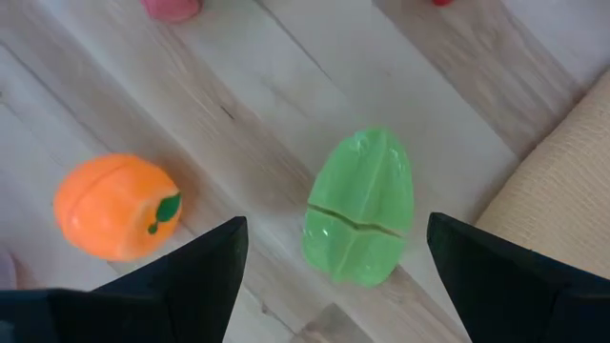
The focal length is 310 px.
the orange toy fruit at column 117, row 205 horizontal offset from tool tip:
Left: 0.097 m.
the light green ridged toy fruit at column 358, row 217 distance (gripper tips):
0.031 m.
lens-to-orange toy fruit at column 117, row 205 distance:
0.140 m.
